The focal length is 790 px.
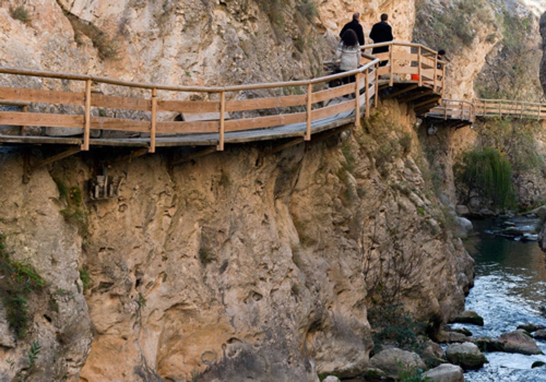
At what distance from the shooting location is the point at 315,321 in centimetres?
1716

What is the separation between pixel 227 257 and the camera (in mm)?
15438

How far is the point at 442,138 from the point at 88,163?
38.0m

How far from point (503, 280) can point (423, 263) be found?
394 inches

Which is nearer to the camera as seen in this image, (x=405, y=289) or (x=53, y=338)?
(x=53, y=338)

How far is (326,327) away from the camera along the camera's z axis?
17734mm

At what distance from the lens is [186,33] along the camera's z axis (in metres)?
16.1

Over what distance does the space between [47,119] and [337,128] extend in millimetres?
7389

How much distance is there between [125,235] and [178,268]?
53.4 inches

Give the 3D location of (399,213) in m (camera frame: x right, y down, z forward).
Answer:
(3.65, 0.65, 22.86)

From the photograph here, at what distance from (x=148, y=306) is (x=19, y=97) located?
4525 mm

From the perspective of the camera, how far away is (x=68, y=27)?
14.2m

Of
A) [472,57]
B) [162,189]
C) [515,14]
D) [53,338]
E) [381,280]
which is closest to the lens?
[53,338]

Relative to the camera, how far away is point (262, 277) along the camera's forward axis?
15.9 meters

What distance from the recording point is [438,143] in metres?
48.0

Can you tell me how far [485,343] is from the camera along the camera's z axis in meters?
22.8

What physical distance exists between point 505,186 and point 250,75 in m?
38.0

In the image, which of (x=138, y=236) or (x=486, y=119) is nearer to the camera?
(x=138, y=236)

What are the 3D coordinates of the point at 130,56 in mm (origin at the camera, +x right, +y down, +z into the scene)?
(-2761, -2603, 15289)

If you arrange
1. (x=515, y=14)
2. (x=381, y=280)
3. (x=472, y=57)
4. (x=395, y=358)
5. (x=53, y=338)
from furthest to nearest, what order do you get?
(x=515, y=14) → (x=472, y=57) → (x=381, y=280) → (x=395, y=358) → (x=53, y=338)

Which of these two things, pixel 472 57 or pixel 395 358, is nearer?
pixel 395 358

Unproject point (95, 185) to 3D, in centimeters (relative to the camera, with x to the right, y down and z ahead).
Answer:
(-296, -9, 1316)

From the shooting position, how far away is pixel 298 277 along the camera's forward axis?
54.7 feet
